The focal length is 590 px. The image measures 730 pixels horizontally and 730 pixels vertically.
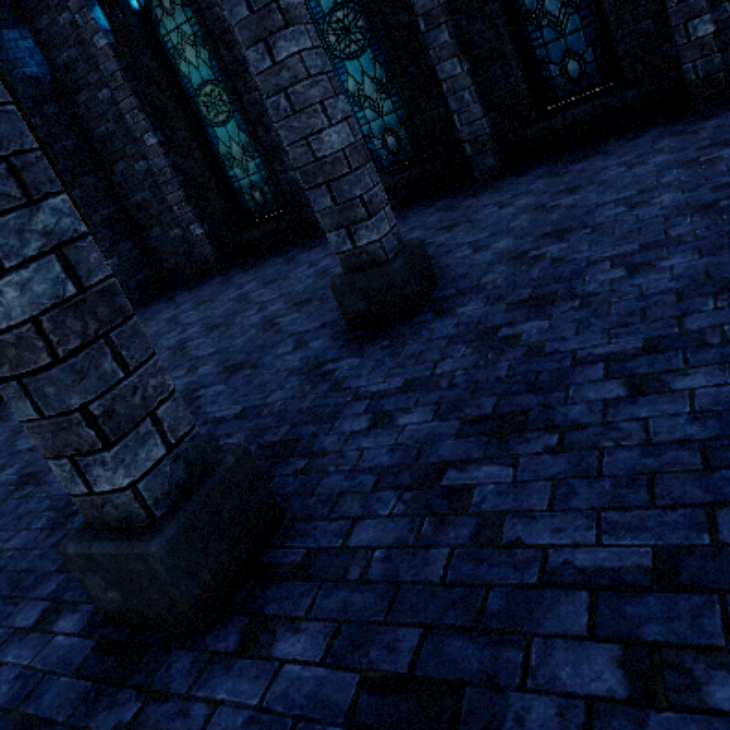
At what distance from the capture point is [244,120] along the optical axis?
10.1m

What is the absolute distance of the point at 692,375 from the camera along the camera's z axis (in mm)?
2907

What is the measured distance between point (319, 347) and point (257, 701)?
3.38 metres

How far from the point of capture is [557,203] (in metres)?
6.37

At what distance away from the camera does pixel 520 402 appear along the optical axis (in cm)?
329

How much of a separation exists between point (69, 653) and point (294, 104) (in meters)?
3.89

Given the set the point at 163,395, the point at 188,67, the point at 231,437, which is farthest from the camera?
the point at 188,67

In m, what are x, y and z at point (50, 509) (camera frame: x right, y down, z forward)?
(-2.42, 1.08, 4.64)

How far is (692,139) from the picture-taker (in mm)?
6457

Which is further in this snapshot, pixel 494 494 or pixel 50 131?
pixel 50 131

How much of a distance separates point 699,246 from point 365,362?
250 cm

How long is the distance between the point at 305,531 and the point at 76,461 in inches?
44.9

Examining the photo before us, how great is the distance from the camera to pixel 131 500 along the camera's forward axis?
102 inches

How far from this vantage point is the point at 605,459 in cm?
265

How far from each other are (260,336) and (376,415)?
119 inches

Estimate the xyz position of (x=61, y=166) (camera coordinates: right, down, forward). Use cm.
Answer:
(-594, -389, 1088)

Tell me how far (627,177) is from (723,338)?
3741mm

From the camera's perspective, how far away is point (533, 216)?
6304 mm

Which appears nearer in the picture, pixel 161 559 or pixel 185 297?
pixel 161 559

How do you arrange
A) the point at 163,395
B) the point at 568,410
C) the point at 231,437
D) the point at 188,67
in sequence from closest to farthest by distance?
1. the point at 163,395
2. the point at 568,410
3. the point at 231,437
4. the point at 188,67

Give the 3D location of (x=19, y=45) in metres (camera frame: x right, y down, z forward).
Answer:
(-6.67, -6.17, 10.38)

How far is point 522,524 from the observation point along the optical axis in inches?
99.5
